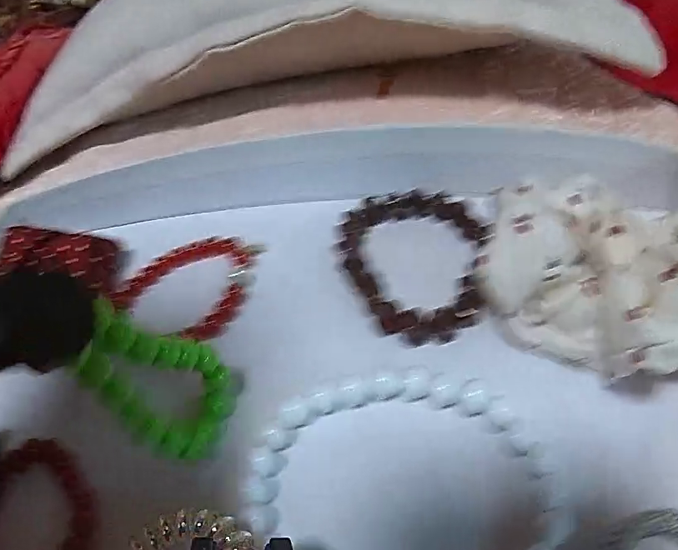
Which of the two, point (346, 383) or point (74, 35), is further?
point (74, 35)

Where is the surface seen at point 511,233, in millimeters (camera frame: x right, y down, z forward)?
(52, -15, 149)

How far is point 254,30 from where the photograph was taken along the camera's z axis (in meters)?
0.255

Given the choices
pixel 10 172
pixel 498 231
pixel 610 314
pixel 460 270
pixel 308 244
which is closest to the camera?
pixel 610 314

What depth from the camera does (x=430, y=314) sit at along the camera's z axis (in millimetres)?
168

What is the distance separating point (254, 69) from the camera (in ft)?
0.952

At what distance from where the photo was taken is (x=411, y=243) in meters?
0.199

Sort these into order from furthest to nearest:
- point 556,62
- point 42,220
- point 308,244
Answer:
point 556,62 > point 42,220 > point 308,244

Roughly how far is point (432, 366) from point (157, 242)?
14.5 centimetres

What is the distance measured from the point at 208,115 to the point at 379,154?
6.24 inches

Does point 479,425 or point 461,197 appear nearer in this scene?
point 479,425

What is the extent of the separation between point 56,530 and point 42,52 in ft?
1.356

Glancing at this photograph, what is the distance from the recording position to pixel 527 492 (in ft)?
0.412

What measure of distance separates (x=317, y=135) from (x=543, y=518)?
0.541 ft

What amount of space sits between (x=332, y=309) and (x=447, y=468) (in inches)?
2.78

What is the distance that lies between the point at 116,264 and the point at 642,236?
0.678ft

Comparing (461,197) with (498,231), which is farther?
(461,197)

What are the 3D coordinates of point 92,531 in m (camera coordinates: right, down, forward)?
(-0.078, 0.080, 0.135)

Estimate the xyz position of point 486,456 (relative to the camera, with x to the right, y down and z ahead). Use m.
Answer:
(0.043, 0.048, 0.135)

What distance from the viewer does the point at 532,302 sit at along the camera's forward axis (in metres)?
0.148

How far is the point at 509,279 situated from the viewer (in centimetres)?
14.6

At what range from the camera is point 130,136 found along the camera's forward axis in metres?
0.330

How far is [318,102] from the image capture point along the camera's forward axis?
302mm
